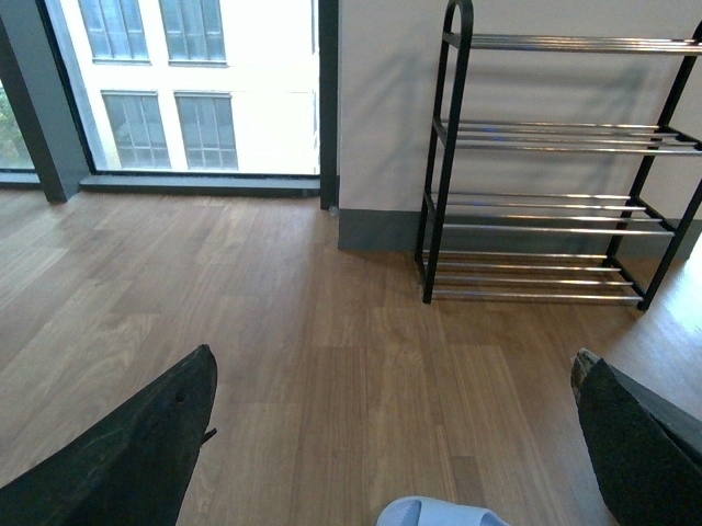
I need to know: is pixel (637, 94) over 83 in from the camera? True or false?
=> false
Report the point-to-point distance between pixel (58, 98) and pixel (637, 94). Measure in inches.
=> I'd say 64.0 in.
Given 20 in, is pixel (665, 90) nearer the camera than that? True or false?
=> false
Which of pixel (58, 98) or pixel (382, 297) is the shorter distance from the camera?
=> I'd say pixel (382, 297).
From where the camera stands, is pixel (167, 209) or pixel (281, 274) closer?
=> Pixel (281, 274), it seems.
